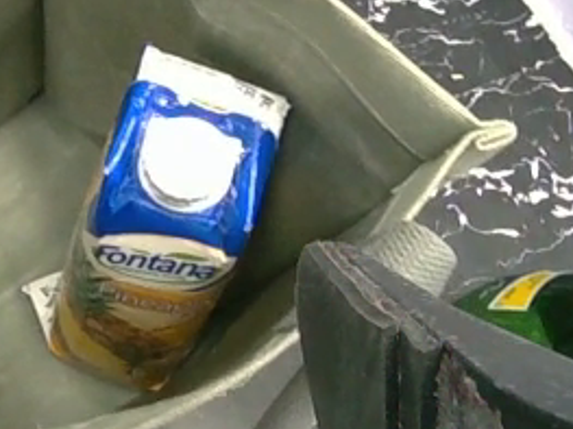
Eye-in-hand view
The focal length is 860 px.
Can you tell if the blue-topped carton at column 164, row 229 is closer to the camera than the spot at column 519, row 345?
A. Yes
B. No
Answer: B
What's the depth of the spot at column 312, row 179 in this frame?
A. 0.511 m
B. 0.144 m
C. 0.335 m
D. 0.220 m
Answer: C
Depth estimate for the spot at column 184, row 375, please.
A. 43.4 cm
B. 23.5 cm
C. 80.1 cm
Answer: A
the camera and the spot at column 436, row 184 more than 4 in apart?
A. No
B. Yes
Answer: B
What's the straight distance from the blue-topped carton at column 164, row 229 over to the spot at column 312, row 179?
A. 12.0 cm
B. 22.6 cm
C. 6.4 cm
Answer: C
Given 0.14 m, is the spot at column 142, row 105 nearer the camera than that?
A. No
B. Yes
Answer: A
